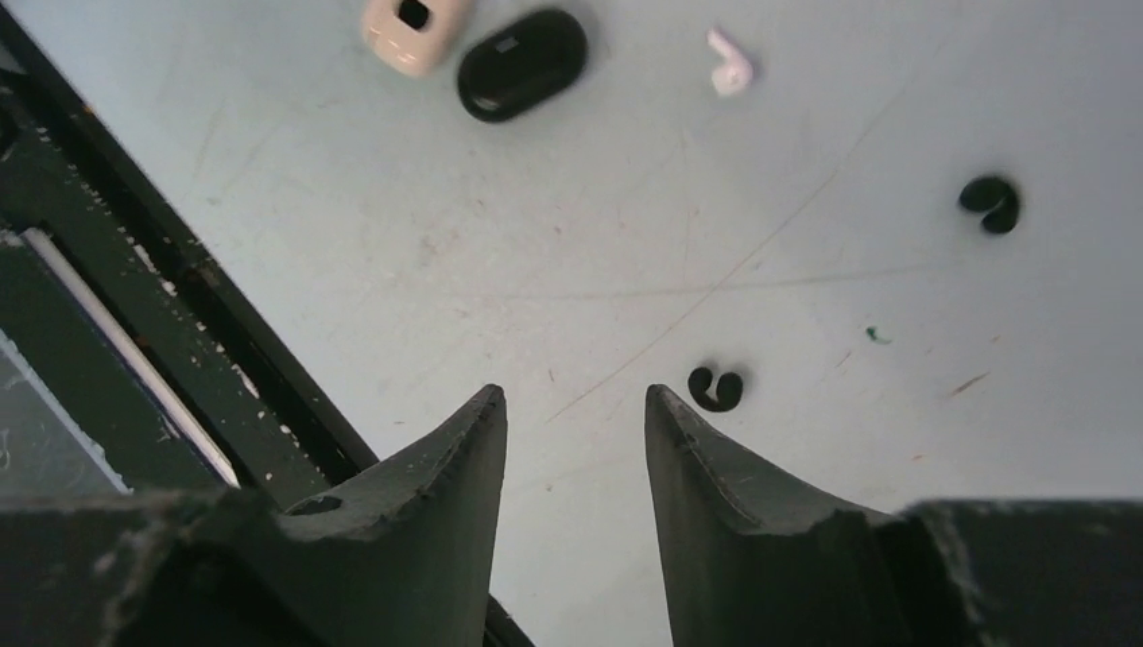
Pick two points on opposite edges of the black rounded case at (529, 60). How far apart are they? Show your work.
Real size ~ 6.5 cm
Edge pixels: (461, 101), (582, 30)
Size in pixels = sqrt((582 - 461)**2 + (101 - 30)**2) = 140 px
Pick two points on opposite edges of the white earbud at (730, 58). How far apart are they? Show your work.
Real size ~ 2.6 cm
Edge pixels: (728, 37), (734, 93)
Size in pixels = sqrt((734 - 728)**2 + (93 - 37)**2) = 56 px
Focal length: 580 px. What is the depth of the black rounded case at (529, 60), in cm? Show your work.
Depth = focal length * real size / size in pixels = 580 * 6.5 / 140 = 26.9 cm
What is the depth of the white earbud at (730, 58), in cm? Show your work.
Depth = focal length * real size / size in pixels = 580 * 2.6 / 56 = 26.9 cm
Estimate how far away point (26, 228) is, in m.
0.362
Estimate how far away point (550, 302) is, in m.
0.304
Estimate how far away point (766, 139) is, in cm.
27.2
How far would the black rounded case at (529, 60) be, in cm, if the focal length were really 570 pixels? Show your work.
Depth = focal length * real size / size in pixels = 570 * 6.5 / 140 = 26.5 cm
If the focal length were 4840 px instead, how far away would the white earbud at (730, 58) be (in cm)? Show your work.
Depth = focal length * real size / size in pixels = 4840 * 2.6 / 56 = 224.7 cm
